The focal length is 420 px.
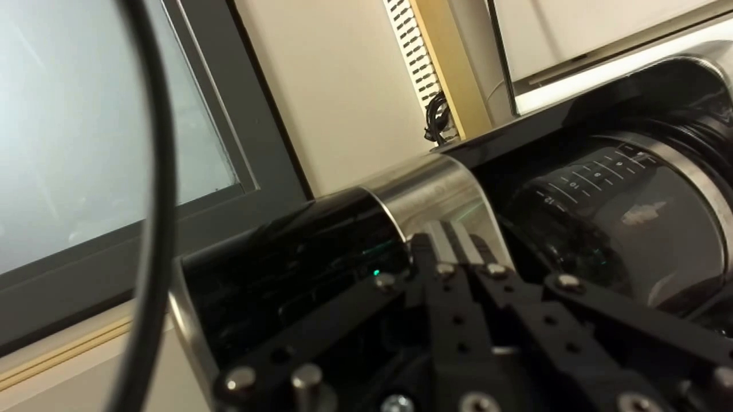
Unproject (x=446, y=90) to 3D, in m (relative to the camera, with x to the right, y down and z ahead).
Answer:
(0.105, -0.156, 0.558)

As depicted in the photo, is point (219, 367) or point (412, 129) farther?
point (412, 129)

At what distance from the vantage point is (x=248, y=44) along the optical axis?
0.566 meters

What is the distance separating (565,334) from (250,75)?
1.802 ft

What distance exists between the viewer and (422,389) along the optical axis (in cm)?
8.6

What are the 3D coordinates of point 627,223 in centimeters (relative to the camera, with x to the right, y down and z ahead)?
(14.5, 0.9, 23.4)

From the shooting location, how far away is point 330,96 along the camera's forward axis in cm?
60.7

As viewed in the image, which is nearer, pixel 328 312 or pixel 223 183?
pixel 328 312

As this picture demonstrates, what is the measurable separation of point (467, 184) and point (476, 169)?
39 millimetres

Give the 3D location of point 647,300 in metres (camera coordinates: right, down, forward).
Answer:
(0.155, 0.052, 0.233)

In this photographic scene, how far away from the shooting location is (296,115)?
1.960 feet

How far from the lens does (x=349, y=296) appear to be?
0.376ft

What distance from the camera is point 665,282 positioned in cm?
23.4

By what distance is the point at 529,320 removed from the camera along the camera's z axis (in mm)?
99

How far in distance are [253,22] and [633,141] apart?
0.488 m

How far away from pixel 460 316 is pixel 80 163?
23.57 inches

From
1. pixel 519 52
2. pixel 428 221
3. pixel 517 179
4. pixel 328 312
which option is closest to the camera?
pixel 328 312

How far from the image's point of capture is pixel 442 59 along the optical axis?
544 mm

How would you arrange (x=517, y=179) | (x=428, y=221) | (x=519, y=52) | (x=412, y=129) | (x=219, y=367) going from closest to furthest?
(x=219, y=367) → (x=428, y=221) → (x=517, y=179) → (x=519, y=52) → (x=412, y=129)

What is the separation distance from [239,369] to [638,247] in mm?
228

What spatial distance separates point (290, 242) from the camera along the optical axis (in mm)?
171

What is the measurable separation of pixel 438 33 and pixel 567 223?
384mm
